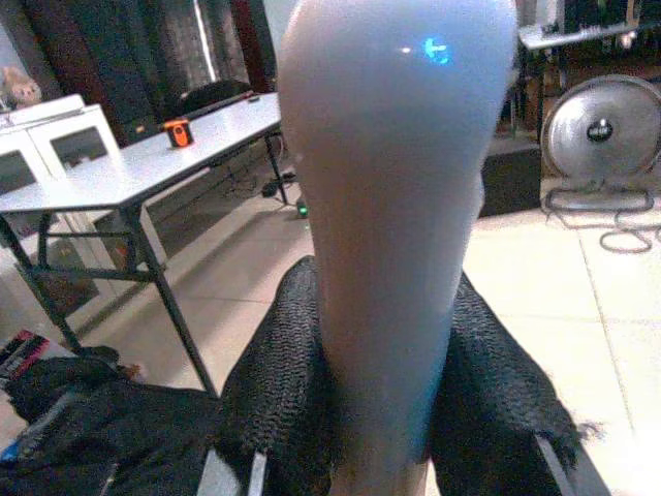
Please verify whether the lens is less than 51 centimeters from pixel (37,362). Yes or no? no
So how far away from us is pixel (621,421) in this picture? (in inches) roughly 35.8 inches
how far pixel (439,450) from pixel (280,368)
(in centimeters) roughly 3.2 centimeters
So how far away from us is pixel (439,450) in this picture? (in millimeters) roughly 71 millimeters
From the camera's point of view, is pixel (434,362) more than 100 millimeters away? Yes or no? no
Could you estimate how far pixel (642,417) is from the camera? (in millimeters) roughly 905 millimeters
